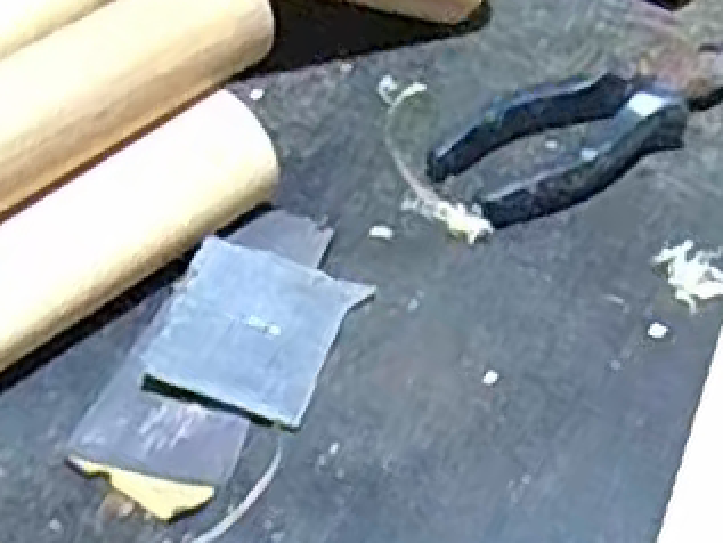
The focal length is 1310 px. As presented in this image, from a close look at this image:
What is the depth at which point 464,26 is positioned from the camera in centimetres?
61.8

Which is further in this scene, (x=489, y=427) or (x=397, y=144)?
(x=397, y=144)

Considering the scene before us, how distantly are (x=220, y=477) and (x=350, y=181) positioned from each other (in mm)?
156

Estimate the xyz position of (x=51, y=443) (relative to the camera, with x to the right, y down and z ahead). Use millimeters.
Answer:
(-108, 60, 456)

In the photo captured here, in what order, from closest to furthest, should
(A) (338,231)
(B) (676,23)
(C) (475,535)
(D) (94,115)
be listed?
(C) (475,535) → (D) (94,115) → (A) (338,231) → (B) (676,23)

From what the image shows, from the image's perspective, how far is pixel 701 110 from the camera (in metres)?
0.57

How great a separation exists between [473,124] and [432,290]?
0.274ft

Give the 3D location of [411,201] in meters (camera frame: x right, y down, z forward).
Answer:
(0.020, -0.028, 0.534)

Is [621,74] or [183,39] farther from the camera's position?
[621,74]

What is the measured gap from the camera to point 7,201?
18.09 inches

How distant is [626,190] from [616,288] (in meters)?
0.06

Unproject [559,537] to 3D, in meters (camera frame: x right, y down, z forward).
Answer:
(0.063, 0.084, 0.421)

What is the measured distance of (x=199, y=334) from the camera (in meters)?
0.48

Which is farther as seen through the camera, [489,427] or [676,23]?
[676,23]

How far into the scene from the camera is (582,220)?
0.53 meters

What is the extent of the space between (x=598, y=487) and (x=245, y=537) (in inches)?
4.57

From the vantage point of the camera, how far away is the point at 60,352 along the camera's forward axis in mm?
484

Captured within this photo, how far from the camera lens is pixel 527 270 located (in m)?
0.51

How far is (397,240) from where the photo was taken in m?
0.52

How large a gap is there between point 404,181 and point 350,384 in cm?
11.0

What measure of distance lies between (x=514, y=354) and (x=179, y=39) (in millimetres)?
170

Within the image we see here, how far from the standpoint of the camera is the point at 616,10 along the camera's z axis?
2.052 feet

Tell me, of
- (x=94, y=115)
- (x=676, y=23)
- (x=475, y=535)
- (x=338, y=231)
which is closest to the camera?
(x=475, y=535)
